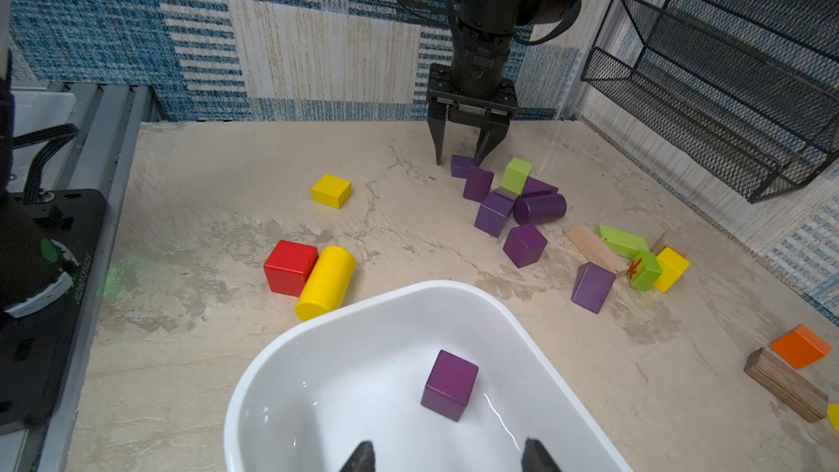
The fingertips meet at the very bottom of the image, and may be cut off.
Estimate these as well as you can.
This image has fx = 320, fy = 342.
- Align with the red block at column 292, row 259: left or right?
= left
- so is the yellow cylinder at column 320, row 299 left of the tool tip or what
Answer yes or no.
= yes
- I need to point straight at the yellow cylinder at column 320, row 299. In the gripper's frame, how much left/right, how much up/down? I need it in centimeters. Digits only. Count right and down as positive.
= [-9.6, 2.7]
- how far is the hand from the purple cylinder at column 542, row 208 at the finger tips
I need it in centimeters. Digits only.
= 32.6
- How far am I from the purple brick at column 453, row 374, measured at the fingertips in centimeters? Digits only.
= 11.9
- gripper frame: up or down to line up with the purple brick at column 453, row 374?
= down
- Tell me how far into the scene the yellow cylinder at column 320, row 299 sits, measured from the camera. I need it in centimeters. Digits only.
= 23.3
